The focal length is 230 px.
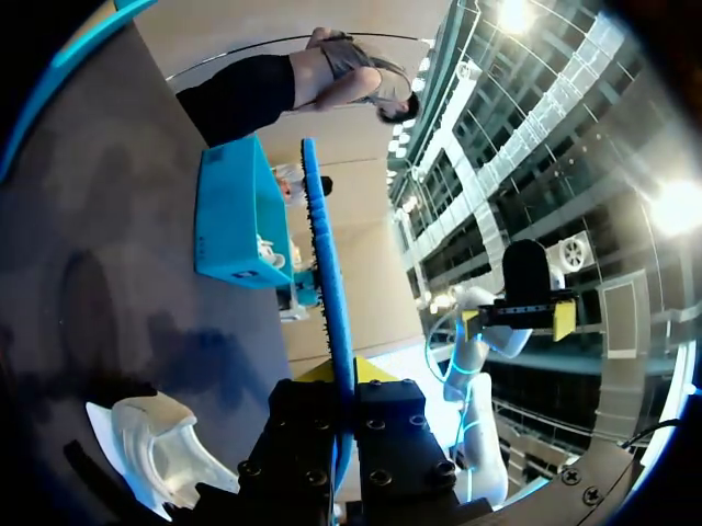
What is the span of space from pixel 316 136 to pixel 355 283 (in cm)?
161.5

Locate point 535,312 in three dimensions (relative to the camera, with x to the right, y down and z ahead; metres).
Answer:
(0.226, 0.054, 0.210)

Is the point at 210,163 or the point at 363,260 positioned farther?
the point at 363,260

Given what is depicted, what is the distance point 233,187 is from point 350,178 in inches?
90.46

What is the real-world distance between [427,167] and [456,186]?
0.994 metres

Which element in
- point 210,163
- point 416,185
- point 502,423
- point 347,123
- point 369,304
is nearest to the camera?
point 210,163

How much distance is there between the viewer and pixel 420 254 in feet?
21.695

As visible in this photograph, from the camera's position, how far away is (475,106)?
11.591 feet

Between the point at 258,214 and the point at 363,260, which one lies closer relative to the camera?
the point at 258,214

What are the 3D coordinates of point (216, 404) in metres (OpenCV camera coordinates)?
(-0.248, 0.256, 0.327)

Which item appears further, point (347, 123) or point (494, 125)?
point (494, 125)

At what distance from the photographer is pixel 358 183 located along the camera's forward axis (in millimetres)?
2564

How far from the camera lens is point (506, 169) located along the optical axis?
2953 mm

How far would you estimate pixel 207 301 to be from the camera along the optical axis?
40.8 cm

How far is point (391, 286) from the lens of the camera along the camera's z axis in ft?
8.509

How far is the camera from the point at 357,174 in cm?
250.4

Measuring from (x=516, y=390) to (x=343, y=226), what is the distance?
5.510 m

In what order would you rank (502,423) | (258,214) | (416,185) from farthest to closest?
(416,185) > (502,423) > (258,214)

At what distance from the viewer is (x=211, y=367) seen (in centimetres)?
35.7

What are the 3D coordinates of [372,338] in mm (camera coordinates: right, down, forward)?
(248, 736, 2374)

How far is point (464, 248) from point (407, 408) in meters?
6.084

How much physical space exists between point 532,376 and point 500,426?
5.728 feet

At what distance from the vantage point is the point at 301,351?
2300 mm
